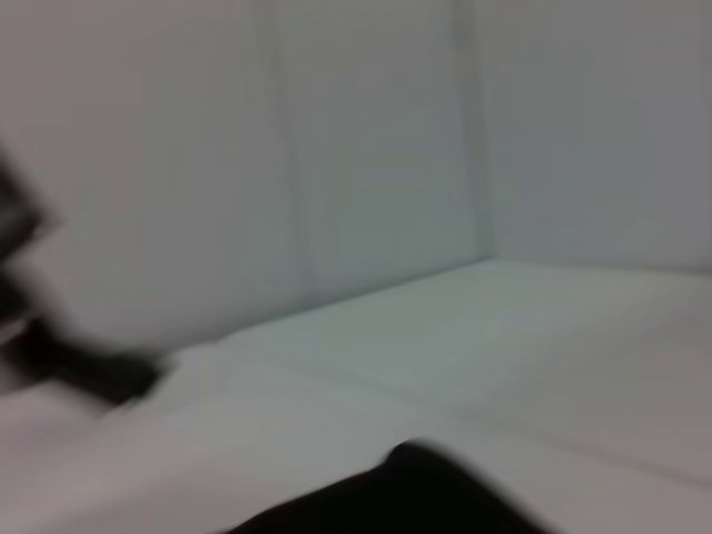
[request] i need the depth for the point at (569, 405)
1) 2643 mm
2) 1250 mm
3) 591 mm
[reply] 3
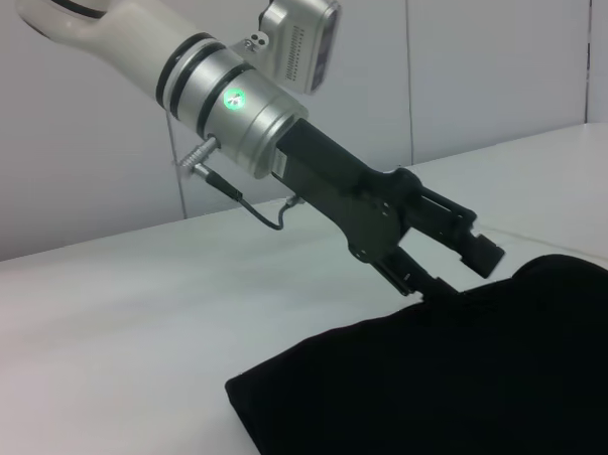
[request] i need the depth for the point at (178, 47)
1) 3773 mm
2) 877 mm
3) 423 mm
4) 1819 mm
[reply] 3
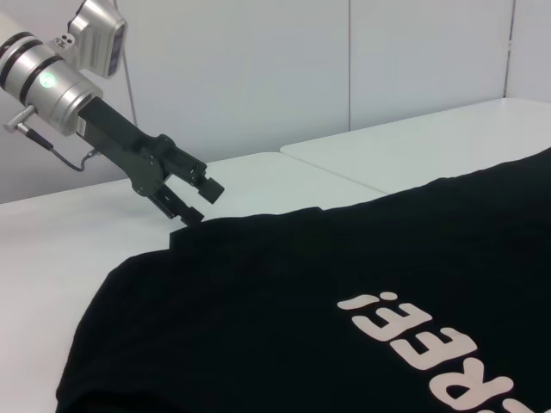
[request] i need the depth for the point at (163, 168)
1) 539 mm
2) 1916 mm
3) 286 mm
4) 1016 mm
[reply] 1
